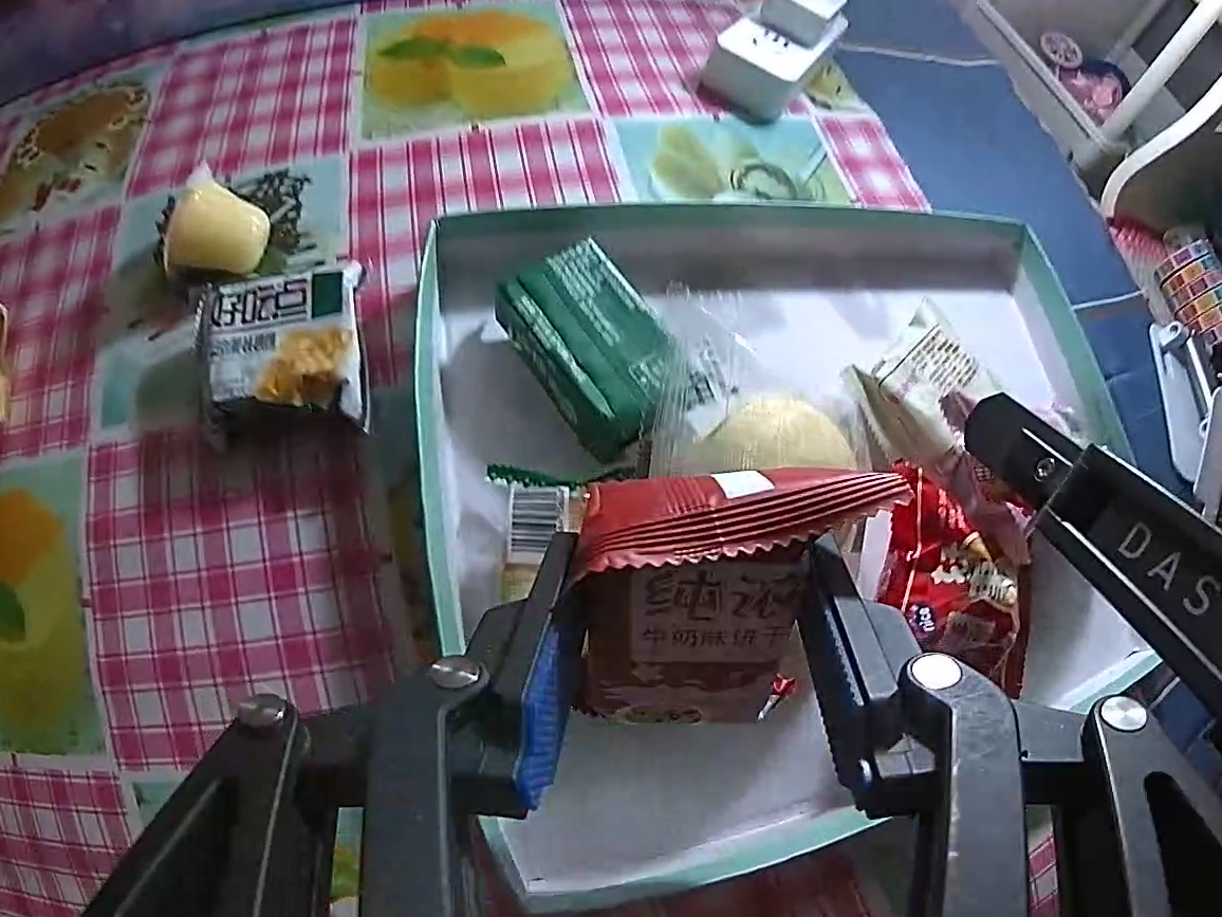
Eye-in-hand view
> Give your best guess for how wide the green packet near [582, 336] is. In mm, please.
45
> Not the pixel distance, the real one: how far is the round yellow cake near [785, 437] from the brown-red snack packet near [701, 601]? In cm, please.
9.7
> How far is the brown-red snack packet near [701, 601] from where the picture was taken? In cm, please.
10.4
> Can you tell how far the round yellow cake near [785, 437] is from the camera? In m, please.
0.195
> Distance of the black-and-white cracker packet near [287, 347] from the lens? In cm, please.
18.4
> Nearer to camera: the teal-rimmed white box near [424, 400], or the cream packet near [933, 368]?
teal-rimmed white box
